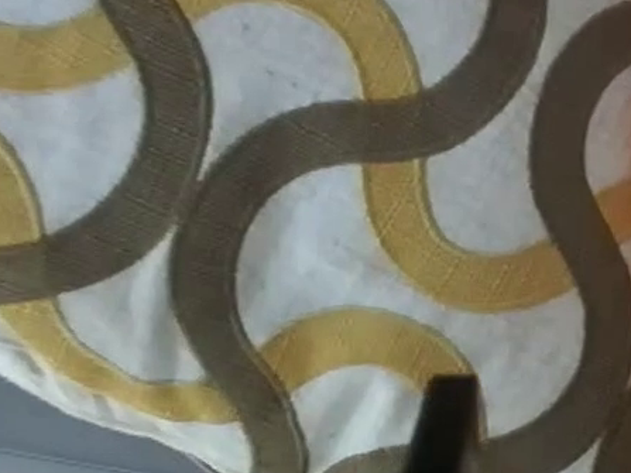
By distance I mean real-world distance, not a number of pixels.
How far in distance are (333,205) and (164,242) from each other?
0.057 metres

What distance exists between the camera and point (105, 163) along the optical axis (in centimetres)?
36.1

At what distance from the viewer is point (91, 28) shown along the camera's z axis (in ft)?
1.182

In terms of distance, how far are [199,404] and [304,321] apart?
0.051 m

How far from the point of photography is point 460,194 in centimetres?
36.1

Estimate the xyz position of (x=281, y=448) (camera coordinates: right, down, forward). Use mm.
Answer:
(-12, 79, 393)

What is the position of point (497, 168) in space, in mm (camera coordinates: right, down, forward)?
(63, -24, 362)

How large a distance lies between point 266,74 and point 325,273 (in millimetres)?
69

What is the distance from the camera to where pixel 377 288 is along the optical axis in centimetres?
36.3

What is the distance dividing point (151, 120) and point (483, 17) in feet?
0.386

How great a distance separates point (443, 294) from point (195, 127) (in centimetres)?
9.9

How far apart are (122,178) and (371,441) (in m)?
0.124

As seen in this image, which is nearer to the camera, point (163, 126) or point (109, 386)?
point (163, 126)

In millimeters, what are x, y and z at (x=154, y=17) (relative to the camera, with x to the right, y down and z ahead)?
(-50, -70, 361)

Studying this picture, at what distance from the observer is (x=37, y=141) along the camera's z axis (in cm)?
36.1

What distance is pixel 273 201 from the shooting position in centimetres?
36.5

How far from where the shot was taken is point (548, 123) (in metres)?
0.367

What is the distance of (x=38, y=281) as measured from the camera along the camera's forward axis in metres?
0.370

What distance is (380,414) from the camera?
14.68 inches
